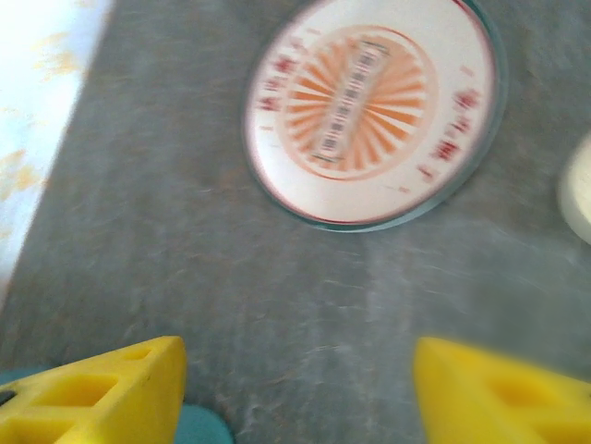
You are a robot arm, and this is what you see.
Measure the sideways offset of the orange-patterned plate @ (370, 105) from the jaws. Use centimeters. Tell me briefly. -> 4.9cm right to line up with the orange-patterned plate @ (370, 105).
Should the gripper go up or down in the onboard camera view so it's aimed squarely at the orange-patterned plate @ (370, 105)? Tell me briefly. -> Up in the wrist-cam view.
